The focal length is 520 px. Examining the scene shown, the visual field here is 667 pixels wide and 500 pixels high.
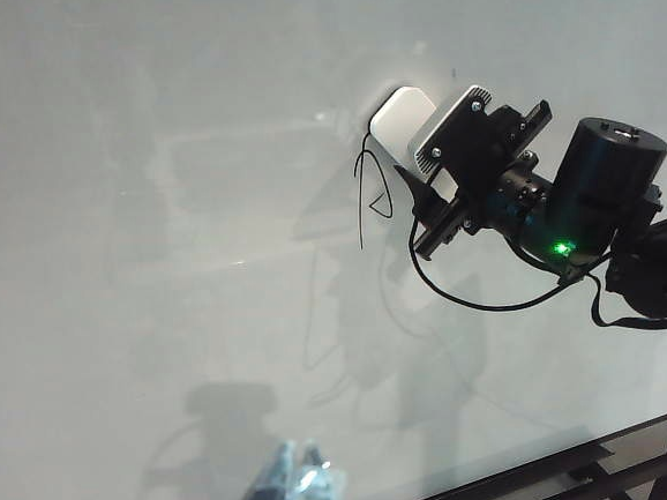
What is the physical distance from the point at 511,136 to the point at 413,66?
125 mm

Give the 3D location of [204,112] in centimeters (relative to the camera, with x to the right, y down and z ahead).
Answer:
(-10.9, -11.7, 45.0)

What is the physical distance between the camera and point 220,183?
18.89 inches

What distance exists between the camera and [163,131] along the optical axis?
446 millimetres

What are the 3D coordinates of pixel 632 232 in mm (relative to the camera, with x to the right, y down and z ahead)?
(211, -12, 364)

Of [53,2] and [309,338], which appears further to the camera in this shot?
[309,338]

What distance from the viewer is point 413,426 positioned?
0.698 metres

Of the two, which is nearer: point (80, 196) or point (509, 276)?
point (80, 196)

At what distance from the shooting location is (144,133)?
44.3cm

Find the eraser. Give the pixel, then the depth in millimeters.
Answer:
(398, 118), 498 millimeters

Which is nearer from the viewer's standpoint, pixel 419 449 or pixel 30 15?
pixel 30 15

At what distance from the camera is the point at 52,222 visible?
17.81 inches

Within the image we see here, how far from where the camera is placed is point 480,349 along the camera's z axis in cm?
67.3

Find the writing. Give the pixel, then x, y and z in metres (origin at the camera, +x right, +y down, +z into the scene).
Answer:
[369,195], at (0.037, -0.055, 0.530)

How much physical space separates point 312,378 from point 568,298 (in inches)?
13.82

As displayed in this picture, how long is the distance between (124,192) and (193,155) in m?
0.067

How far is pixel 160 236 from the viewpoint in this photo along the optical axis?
48.5 cm

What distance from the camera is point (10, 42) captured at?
1.277 ft

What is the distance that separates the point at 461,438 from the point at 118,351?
47.9 cm
